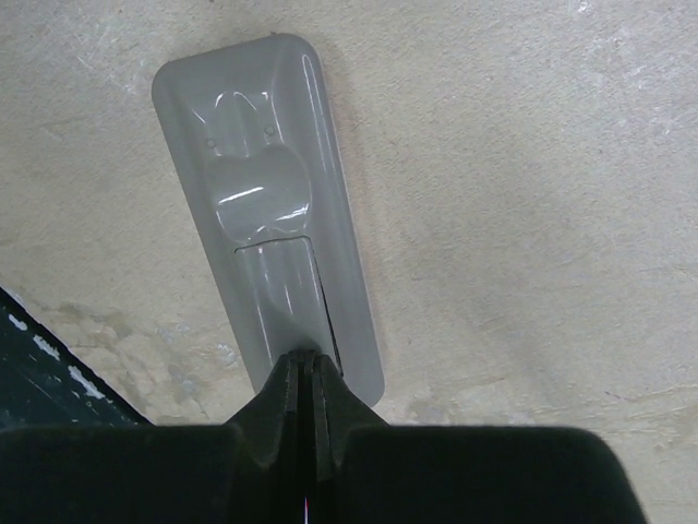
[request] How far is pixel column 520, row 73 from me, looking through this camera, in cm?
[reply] 14.5 cm from the camera.
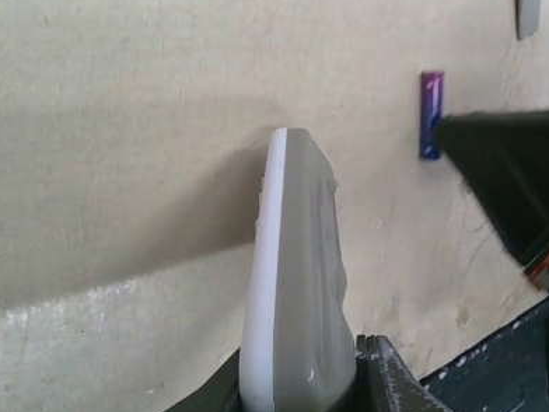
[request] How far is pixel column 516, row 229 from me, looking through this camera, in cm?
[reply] 24.3 cm from the camera.
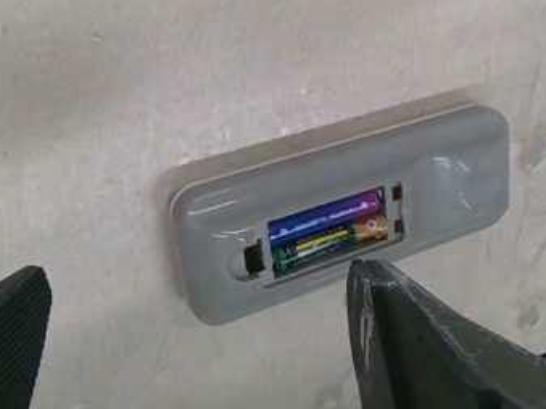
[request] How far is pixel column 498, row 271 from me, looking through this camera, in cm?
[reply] 30.8 cm from the camera.
